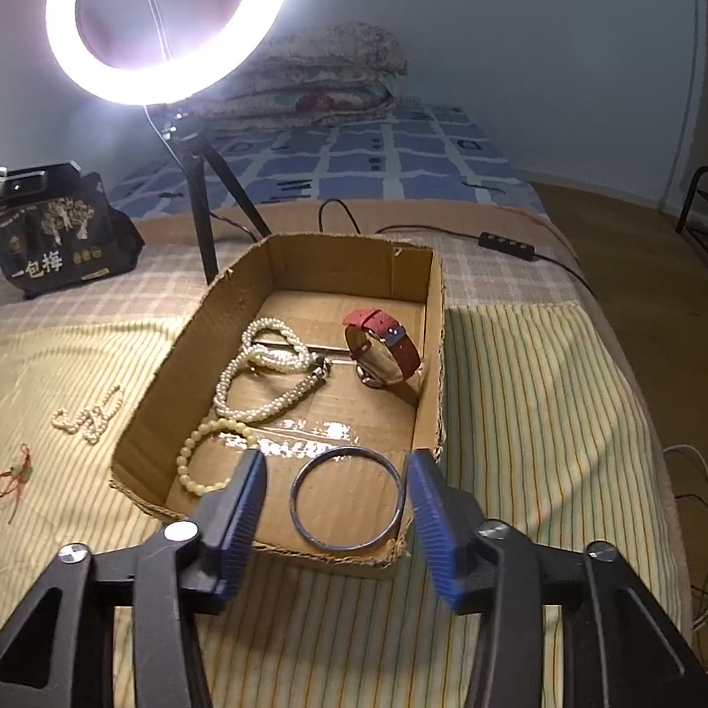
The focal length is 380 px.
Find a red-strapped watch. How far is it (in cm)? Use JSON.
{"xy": [363, 325], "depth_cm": 25.1}
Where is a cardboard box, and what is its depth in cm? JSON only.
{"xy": [302, 280], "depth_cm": 36.7}
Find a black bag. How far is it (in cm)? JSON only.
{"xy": [55, 244], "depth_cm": 40.7}
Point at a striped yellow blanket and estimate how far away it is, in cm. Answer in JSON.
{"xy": [312, 661], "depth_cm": 16.3}
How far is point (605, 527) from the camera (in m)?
0.191
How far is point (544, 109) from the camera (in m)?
1.147
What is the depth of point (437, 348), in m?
0.237
